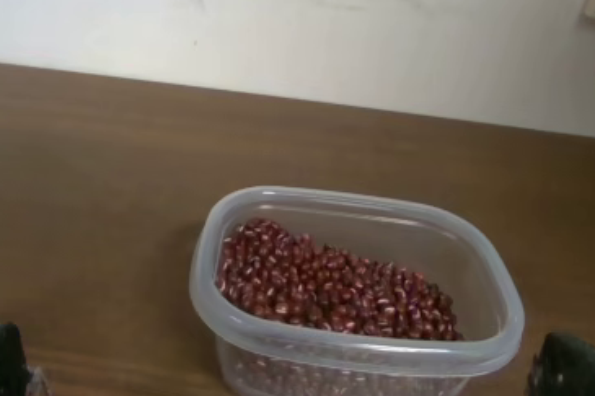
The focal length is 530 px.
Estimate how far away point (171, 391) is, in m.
0.27
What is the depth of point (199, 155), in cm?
48.6
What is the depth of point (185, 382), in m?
0.28
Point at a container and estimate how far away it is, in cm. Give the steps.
Location: (295, 367)
Edges: (189, 285), (522, 327)
Apparent span = √((522 − 189)² + (327 − 285)²) = 336 px
True span ≈ 15.2 cm
Depth = focal length × true span / apparent span = 530 × 15.2 / 336 = 24.0 cm
